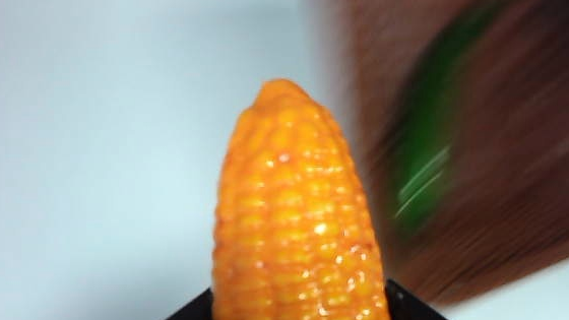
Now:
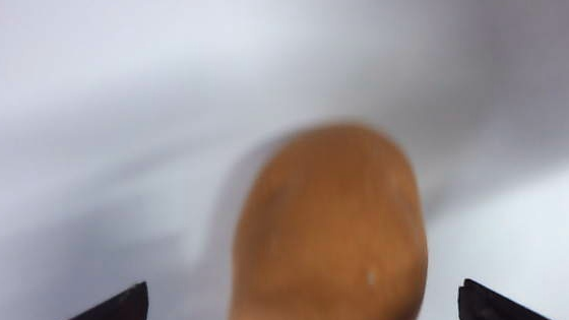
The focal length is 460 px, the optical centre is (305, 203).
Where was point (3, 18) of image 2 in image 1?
[119, 128]
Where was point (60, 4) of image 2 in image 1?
[151, 124]
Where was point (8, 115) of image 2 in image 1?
[118, 178]
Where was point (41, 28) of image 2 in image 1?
[140, 135]
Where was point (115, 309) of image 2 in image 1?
on the gripper
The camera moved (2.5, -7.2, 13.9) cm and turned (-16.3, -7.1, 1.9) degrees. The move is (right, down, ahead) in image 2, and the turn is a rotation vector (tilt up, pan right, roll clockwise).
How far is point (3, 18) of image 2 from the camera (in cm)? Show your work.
Same point in image 1: (119, 128)
Lens distortion: small
With the camera's turn undone = (119, 128) rotated by (16.3, 7.1, -1.9) degrees = (165, -5)
Parallax in x = 165 − 3 = 162 px
Pixels from centre = 165 − 305 = -140 px
Depth = (focal length × move right − pixels from centre × move ahead) ÷ parallax = (460 × 2.5 − (-140) × 13.9) ÷ 162 = (1150 − (-1946)) ÷ 162 = 3096 ÷ 162 = 19.1 cm
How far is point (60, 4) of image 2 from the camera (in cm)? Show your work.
Same point in image 1: (151, 124)
Lens distortion: small
With the camera's turn undone = (151, 124) rotated by (16.3, 7.1, -1.9) degrees = (196, -12)
Parallax in x = 196 − 60 = 136 px
Pixels from centre = 196 − 305 = -109 px
Depth = (focal length × move right − pixels from centre × move ahead) ÷ parallax = (460 × 2.5 − (-109) × 13.9) ÷ 136 = (1150 − (-1515.1)) ÷ 136 = 2665.1 ÷ 136 = 19.6 cm
